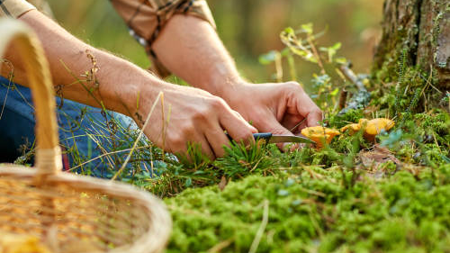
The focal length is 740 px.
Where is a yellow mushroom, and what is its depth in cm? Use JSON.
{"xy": [18, 248], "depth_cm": 65.9}
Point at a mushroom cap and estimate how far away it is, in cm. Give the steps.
Position in the image: (320, 134)
Endpoints: (301, 132), (339, 134)
Span in pixels = sqrt((339 - 301)^2 + (134 - 132)^2) = 38 px
True span: about 4.8 cm
Distance from the camera = focal length * true span / span in pixels = 740 * 4.8 / 38 = 93.5 cm
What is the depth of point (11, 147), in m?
1.256
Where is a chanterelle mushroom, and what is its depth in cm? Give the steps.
Position in the image: (370, 127)
Endpoints: (341, 130), (393, 124)
Span in pixels = sqrt((393 - 341)^2 + (130 - 124)^2) = 52 px
True span: about 6.6 cm
Distance from the camera = focal length * true span / span in pixels = 740 * 6.6 / 52 = 93.9 cm
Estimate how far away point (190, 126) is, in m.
0.885
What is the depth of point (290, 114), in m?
1.034
